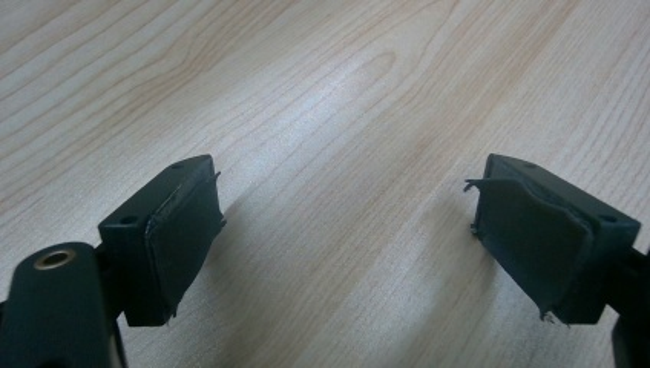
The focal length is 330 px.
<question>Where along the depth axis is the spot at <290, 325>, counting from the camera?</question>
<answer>93 mm</answer>
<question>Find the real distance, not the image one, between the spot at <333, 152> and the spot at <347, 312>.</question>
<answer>51 mm</answer>
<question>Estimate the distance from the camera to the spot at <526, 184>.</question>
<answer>74 mm</answer>
